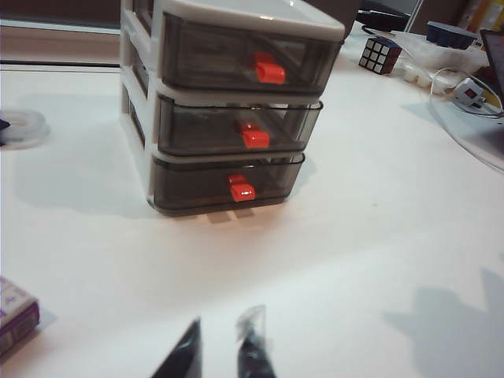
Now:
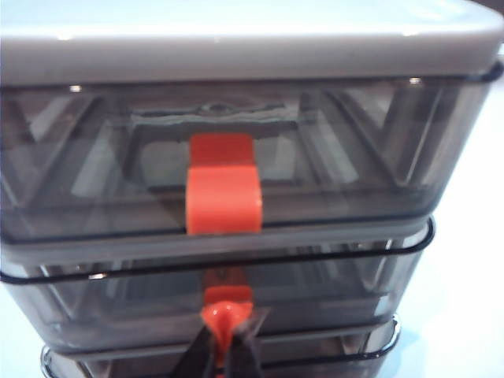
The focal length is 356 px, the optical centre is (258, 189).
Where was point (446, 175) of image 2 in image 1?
[328, 77]
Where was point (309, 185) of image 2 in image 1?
[288, 75]
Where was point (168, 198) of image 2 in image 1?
[245, 73]
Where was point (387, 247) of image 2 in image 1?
[307, 107]
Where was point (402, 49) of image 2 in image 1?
[321, 28]
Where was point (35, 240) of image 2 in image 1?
[195, 86]
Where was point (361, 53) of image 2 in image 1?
[311, 28]
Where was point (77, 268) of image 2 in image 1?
[201, 104]
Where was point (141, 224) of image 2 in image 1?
[233, 84]
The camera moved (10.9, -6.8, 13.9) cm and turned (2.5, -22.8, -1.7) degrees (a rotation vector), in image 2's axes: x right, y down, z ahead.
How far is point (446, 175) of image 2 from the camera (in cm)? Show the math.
In image 1: (328, 77)
Lens distortion: small
Corrected for the turn = (328, 77) rotated by (-2.5, 22.8, 1.7) degrees = (499, 80)
Shift in y = 80 − 175 = -95 px
Pixels from centre = 80 − 189 = -109 px
Depth = (focal length × move down − pixels from centre × move ahead) ÷ shift = (356 × (-6.8) − (-109) × 13.9) ÷ (-95) = (-2420.8 − (-1515.1)) ÷ (-95) = -905.7 ÷ (-95) = 9.5 cm
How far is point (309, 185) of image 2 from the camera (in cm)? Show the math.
In image 1: (288, 75)
Lens distortion: small
Corrected for the turn = (288, 75) rotated by (-2.5, 22.8, 1.7) degrees = (446, 82)
Shift in x = 446 − 309 = 137 px
Pixels from centre = 446 − 258 = 188 px
Depth = (focal length × move right − pixels from centre × move ahead) ÷ shift = (356 × 10.9 − 188 × 13.9) ÷ 137 = (3880.4 − 2613.2) ÷ 137 = 1267.2 ÷ 137 = 9.2 cm
